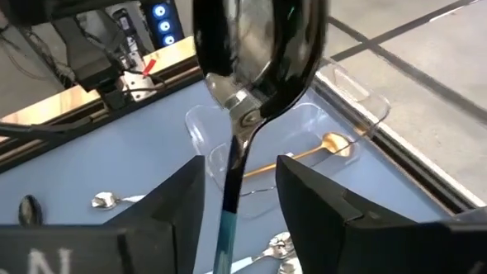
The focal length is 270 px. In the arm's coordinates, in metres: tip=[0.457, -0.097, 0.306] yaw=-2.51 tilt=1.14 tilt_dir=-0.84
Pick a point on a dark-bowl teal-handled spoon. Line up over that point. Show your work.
Dark-bowl teal-handled spoon: at (260, 52)
Going straight down, the gripper lands at: (247, 168)
Error right in the image ≈ 0.011 m
Error up in the image ≈ 0.013 m
Image right, in the arm's axes = (cos(yaw), sin(yaw)) = (cos(-2.51), sin(-2.51)) = (-0.807, -0.590)
Image up, in the arm's axes = (-sin(yaw), cos(yaw)) = (0.590, -0.807)
Move = error right * image right + error up * image up = 0.011 * (-0.807, -0.590) + 0.013 * (0.590, -0.807) = (-0.001, -0.017) m
New position = tip + move = (0.457, -0.097) + (-0.001, -0.017) = (0.456, -0.114) m
Length of the move = sqrt((-0.001)^2 + (-0.017)^2) = 0.017 m
Lined up already (within 0.02 m)? 0.017 < 0.02, so yes
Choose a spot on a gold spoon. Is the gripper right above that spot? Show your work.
Gold spoon: at (337, 144)
Going straight down, the gripper lands at: (247, 168)
Error right in the image ≈ 0.122 m
Error up in the image ≈ 0.214 m
Image right, in the arm's axes = (cos(yaw), sin(yaw)) = (cos(-2.51), sin(-2.51)) = (-0.807, -0.590)
Image up, in the arm's axes = (-sin(yaw), cos(yaw)) = (0.590, -0.807)
Move = error right * image right + error up * image up = 0.122 * (-0.807, -0.590) + 0.214 * (0.590, -0.807) = (0.028, -0.245) m
New position = tip + move = (0.457, -0.097) + (0.028, -0.245) = (0.485, -0.342) m
Length of the move = sqrt(0.028^2 + (-0.245)^2) = 0.247 m
Lined up (within 0.02 m)? 0.247 >= 0.02, so no
